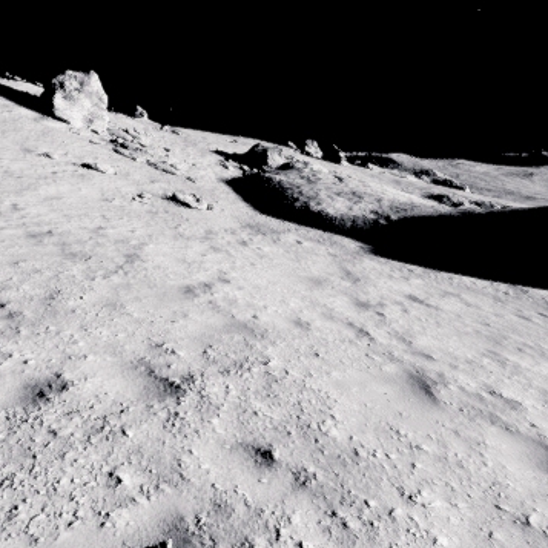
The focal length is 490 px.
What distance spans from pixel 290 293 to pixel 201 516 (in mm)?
6676

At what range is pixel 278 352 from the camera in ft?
20.8

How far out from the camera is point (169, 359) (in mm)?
5592

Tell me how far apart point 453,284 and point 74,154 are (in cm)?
1665

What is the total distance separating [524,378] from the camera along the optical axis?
23.5ft

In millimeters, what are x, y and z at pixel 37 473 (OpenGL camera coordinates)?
(-1573, -1345, -3480)

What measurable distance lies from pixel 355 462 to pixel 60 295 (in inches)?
191

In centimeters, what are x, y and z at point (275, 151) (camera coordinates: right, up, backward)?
(27, 952, -3816)

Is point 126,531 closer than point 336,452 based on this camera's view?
Yes

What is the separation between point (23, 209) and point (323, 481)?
11.2 meters

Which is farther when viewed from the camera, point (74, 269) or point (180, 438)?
point (74, 269)

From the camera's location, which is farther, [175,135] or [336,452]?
[175,135]

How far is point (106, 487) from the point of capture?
135 inches

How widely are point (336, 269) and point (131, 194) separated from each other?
8694 millimetres

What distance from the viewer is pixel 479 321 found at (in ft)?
35.9

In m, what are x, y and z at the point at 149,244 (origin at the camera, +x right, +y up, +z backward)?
(-2.81, 0.67, -11.63)

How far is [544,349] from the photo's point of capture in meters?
9.40

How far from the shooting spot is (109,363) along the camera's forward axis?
5288 millimetres

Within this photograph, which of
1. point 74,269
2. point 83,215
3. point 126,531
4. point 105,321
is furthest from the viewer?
point 83,215

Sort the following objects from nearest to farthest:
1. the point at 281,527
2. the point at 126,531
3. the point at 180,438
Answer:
the point at 126,531, the point at 281,527, the point at 180,438

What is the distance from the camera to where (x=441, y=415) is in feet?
17.3

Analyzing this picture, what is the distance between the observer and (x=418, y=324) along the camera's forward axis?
939 centimetres

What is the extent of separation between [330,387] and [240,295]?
12.0 feet
